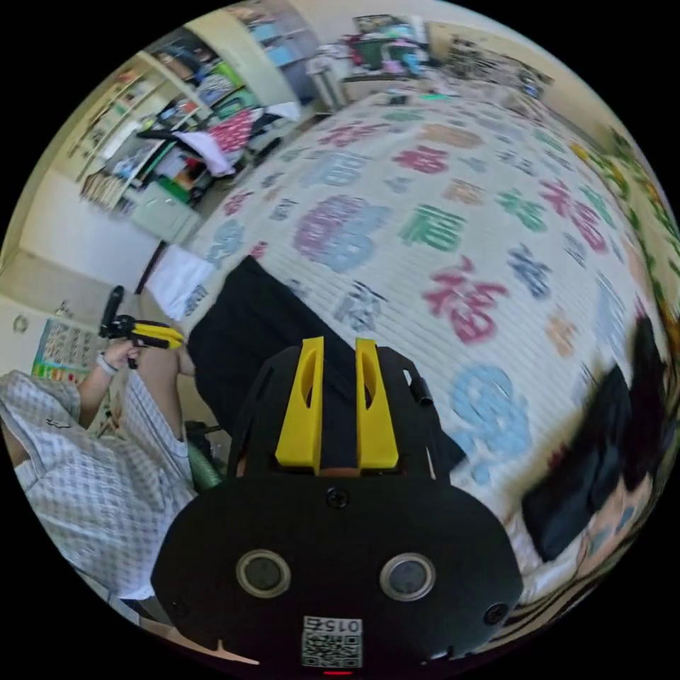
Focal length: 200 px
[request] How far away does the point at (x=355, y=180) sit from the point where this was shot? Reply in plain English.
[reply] Around 32.3 centimeters.
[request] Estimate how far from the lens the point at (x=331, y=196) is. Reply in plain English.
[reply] Its depth is about 33.1 centimeters.
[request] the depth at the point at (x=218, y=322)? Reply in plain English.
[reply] Close to 35.9 centimeters.
